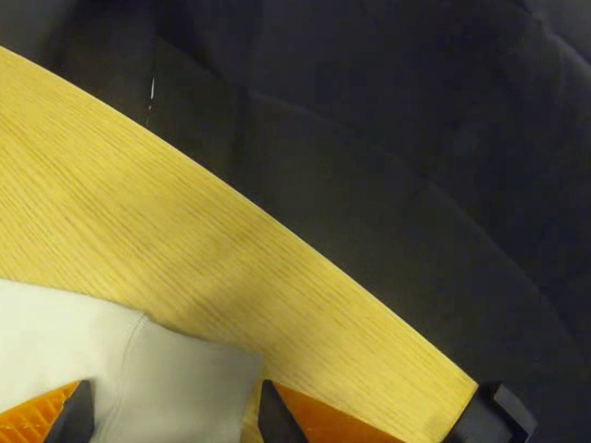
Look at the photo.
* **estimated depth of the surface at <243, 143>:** 68.0 centimeters
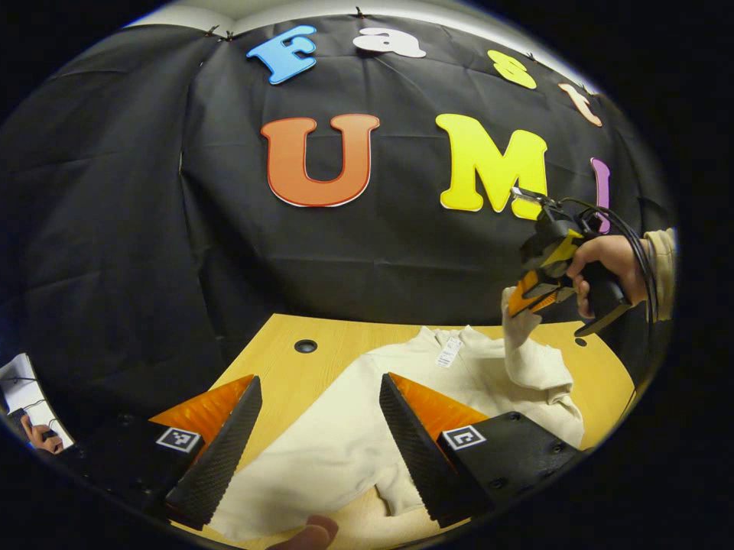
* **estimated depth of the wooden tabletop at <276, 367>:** 43.2 centimeters
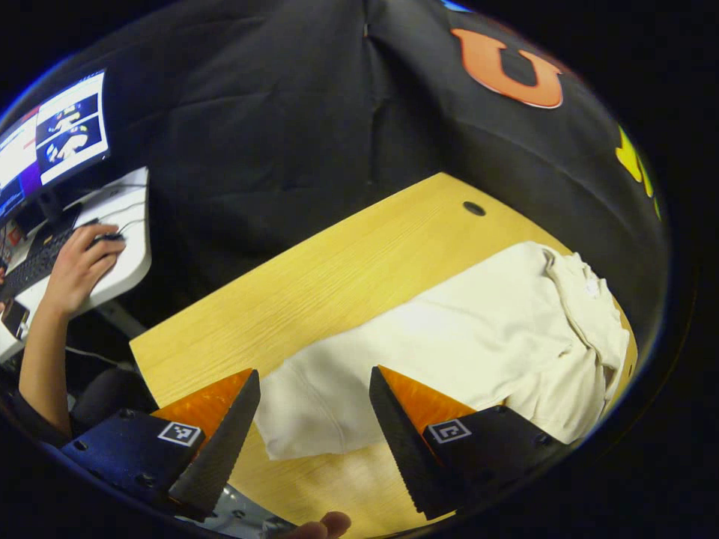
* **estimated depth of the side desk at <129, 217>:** 28.5 centimeters
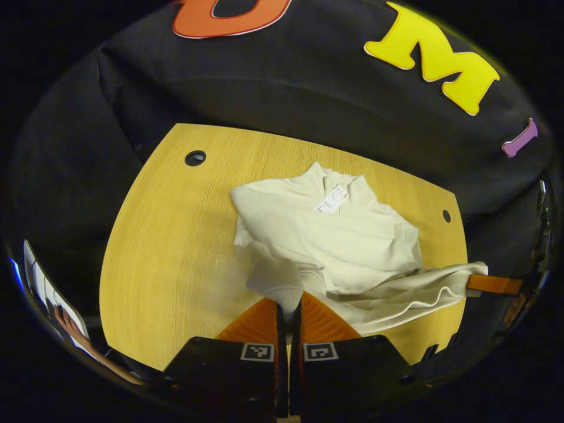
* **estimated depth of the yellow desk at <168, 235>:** 30.0 centimeters
